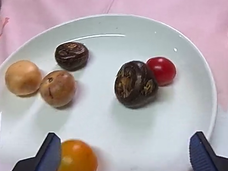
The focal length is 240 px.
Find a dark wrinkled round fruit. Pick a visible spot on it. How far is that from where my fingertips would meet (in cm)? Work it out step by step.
Where the fingertips would meet: pixel (129, 141), depth ≈ 12.9 cm
Dark wrinkled round fruit: pixel (72, 56), depth ≈ 27.8 cm
Ahead = object depth - fingertip depth = 27.8 - 12.9 = 14.9 cm
Right of the fingertips ≈ -6.6 cm
Down from the fingertips ≈ -5.9 cm
Total distance = √(ahead² + right² + down²) = √(14.9² + (-6.6)² + (-5.9)²) = 17.3 cm
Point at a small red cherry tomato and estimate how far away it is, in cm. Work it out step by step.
Position in the image: (162, 71)
Opposite edges: (155, 57), (171, 83)
Apparent span = √((171 - 155)² + (83 - 57)²) = 31 px
True span ≈ 3.2 cm
Distance from the camera = focal length × true span / apparent span = 240 × 3.2 / 31 = 24.8 cm
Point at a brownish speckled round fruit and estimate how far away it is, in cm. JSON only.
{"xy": [57, 88], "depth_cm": 23.5}
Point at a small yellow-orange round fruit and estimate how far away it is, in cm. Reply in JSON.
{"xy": [76, 161], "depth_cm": 17.6}
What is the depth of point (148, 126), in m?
0.23
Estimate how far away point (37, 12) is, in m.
0.40
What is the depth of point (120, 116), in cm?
24.0
